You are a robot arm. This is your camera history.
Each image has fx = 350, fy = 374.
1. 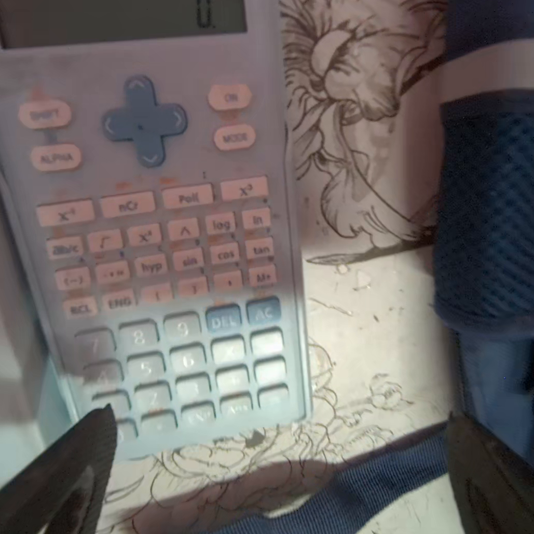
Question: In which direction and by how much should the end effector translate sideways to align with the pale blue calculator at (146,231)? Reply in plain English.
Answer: Close to 3.6 centimetres to the left.

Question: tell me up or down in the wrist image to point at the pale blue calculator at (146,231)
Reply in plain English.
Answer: Needs to go up.

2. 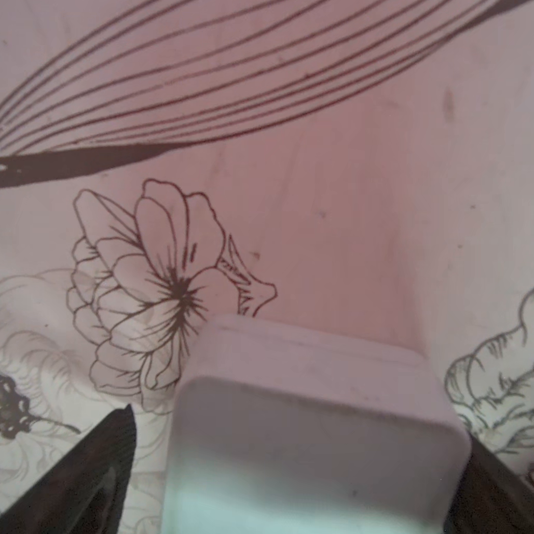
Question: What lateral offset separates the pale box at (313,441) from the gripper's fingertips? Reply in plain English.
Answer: 0.8 centimetres to the right or so.

